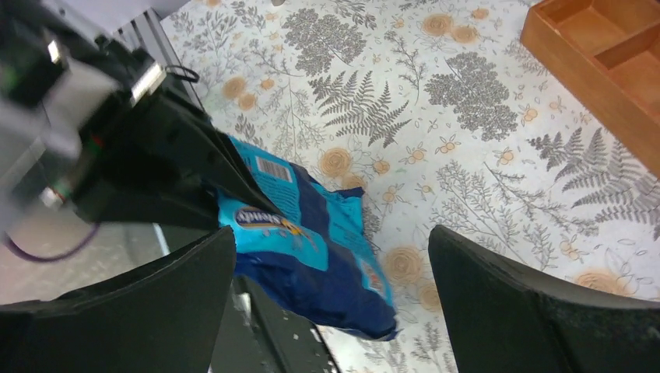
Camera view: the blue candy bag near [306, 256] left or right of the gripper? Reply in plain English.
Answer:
The blue candy bag lies to the gripper's left.
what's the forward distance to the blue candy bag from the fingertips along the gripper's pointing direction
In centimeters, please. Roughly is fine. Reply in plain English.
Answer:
In the gripper's forward direction, the gap from the tips to the blue candy bag measures 2 centimetres.
